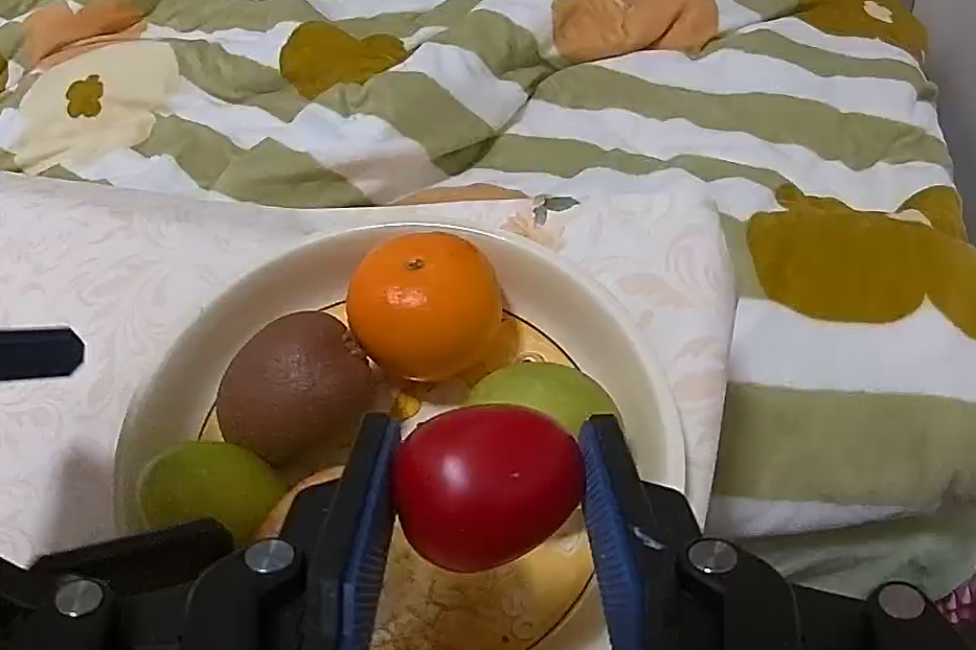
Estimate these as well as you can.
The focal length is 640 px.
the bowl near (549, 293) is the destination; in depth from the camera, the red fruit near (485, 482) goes farther
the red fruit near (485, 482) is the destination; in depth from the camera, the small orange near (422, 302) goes closer
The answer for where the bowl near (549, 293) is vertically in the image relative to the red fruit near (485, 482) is up.
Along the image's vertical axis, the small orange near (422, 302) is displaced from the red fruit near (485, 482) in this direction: up.
